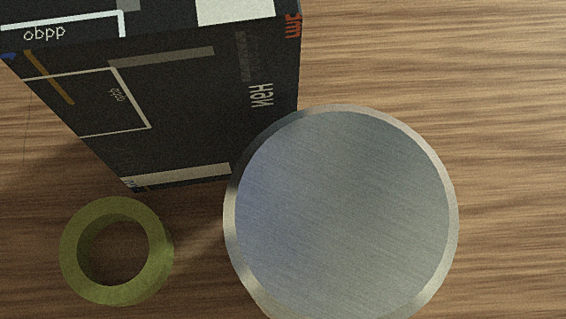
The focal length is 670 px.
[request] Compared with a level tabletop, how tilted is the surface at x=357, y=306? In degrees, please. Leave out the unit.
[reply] 0
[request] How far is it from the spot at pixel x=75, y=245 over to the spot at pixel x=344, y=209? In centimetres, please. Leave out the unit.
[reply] 14.3
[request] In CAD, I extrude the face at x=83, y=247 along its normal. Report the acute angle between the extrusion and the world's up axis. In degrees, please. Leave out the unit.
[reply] 90
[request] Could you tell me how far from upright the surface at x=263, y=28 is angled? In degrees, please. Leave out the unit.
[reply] 0
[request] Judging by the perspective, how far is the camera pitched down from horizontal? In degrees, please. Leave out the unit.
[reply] 75
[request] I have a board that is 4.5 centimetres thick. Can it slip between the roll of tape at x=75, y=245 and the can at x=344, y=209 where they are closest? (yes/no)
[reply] no
